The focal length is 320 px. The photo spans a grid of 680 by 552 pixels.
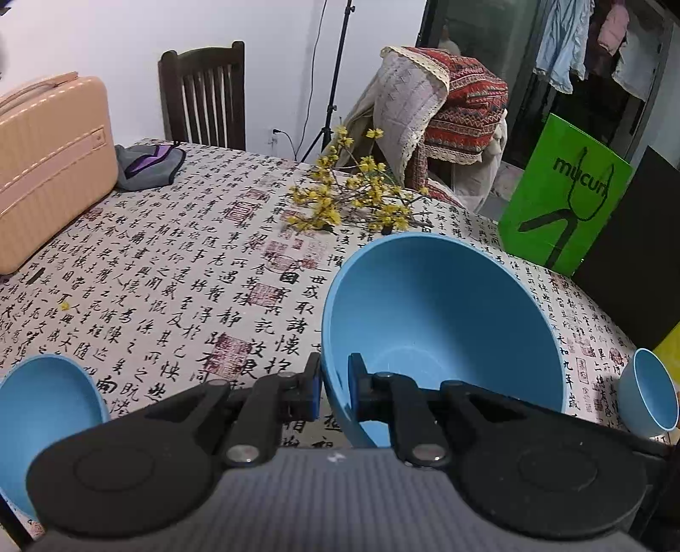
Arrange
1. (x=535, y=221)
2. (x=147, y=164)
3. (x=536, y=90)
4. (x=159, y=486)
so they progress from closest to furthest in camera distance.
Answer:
1. (x=159, y=486)
2. (x=535, y=221)
3. (x=147, y=164)
4. (x=536, y=90)

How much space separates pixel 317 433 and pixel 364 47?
5.765 feet

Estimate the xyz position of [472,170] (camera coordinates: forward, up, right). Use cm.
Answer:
(107.6, 42.5, 51.0)

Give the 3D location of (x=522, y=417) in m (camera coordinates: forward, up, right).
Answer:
(0.067, -0.035, 0.048)

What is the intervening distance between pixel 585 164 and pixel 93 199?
0.862 metres

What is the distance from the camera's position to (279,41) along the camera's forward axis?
45.87 inches

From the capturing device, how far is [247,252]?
431mm

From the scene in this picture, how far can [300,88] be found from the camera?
1628 mm

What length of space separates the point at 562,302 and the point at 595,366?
140 millimetres

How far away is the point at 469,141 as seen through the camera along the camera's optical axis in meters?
0.920

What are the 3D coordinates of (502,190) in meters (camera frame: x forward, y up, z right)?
(2.612, 0.856, 1.537)

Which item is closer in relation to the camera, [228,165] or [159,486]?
[159,486]

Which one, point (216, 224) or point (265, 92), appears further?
point (265, 92)

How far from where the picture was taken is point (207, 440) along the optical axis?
0.219 feet

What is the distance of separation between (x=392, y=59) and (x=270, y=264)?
93.6 cm

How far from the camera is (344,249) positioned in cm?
47.1

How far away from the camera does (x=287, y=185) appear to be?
58.0cm

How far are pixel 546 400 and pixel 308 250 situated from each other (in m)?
0.365

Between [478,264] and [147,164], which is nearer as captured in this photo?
[478,264]

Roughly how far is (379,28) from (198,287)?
5.503ft

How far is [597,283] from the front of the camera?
1.597 ft

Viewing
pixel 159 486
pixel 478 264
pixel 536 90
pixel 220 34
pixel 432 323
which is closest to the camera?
pixel 159 486

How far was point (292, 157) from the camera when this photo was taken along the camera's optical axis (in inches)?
65.28
